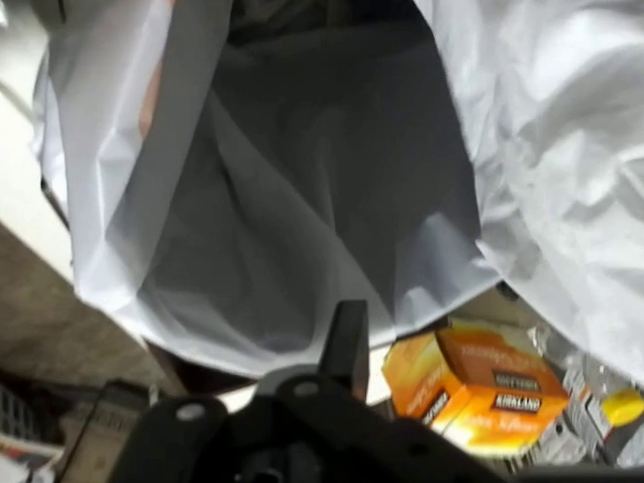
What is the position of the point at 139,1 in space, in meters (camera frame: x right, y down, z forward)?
(-0.049, -0.066, 0.190)

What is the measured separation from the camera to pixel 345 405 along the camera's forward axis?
0.110m

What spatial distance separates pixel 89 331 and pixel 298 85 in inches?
70.32

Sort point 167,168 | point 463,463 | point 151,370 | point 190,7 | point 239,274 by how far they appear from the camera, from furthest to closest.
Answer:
point 151,370, point 239,274, point 167,168, point 190,7, point 463,463

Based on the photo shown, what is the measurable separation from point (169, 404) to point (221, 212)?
9.09 inches

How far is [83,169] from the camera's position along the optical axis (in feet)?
0.700

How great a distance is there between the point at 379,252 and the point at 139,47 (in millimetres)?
161

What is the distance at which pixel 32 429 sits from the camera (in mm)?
2059

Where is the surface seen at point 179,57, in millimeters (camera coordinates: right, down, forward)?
(-46, -61, 225)

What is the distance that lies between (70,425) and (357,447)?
232.6 centimetres

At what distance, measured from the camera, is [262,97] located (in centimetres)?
41.0

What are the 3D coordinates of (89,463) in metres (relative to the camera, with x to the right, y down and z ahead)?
(-0.701, 0.683, 2.134)

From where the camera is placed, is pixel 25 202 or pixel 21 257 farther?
pixel 21 257

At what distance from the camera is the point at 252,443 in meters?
0.112

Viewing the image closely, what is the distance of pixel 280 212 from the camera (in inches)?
13.42

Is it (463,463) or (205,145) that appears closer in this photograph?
(463,463)

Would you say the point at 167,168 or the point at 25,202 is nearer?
the point at 167,168

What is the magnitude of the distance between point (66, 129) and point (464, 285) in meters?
0.173

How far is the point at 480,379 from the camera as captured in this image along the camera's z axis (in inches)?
24.33

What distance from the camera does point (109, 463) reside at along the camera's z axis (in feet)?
7.114

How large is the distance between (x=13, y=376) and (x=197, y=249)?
2045 mm

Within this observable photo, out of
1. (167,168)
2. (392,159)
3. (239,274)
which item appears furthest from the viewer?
(392,159)

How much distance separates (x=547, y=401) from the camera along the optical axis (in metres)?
0.645
